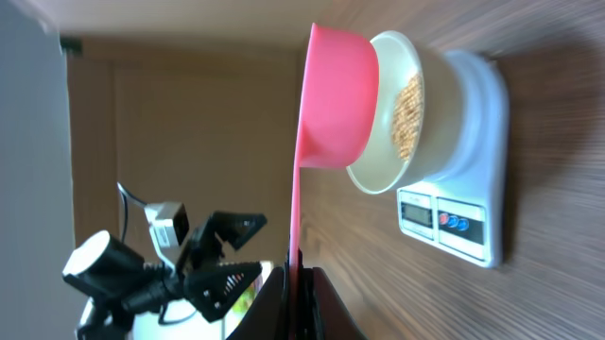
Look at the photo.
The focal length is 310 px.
The camera is separated from pixel 209,246 by 40.8 cm.
The segment joining pixel 209,246 and pixel 269,126 has a length of 72.5 cm.
Pixel 591,164 has a depth from the camera of 22.0 cm.
In the comparison between pixel 276,300 and pixel 555,86, the closer to the camera is pixel 276,300.
